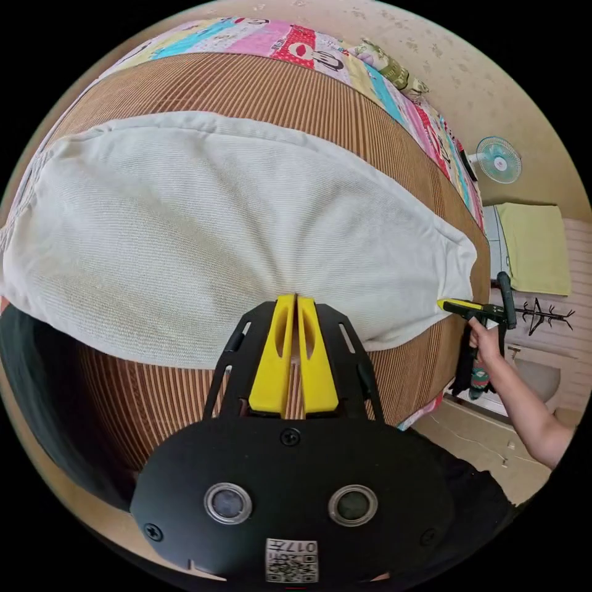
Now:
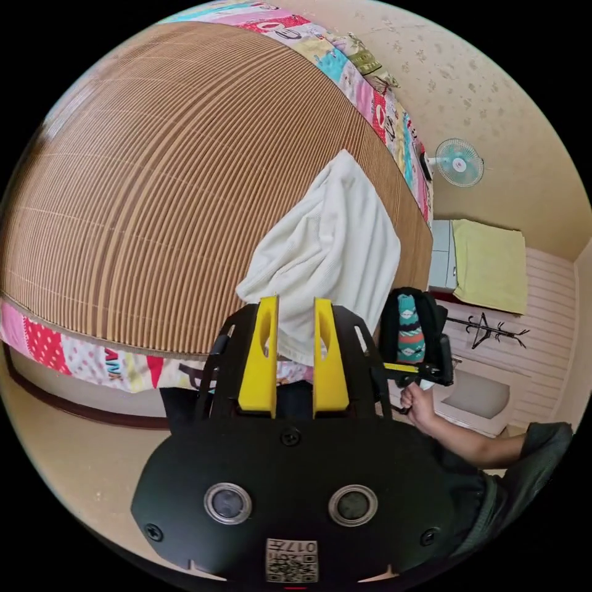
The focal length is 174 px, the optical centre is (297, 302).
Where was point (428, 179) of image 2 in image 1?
[474, 180]
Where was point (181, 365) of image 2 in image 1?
hidden
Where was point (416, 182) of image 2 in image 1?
[470, 196]
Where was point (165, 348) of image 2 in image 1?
hidden
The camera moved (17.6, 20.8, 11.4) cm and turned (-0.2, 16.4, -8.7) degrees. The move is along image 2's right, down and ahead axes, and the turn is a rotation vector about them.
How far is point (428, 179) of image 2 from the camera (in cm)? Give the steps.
Same point in image 1: (474, 180)
Lens distortion: too large to triangulate
Depth by eye ≈ 81.8 cm
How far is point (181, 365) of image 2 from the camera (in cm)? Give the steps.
Same point in image 1: hidden, so can't triangulate
Depth by eye ≈ 19.7 cm
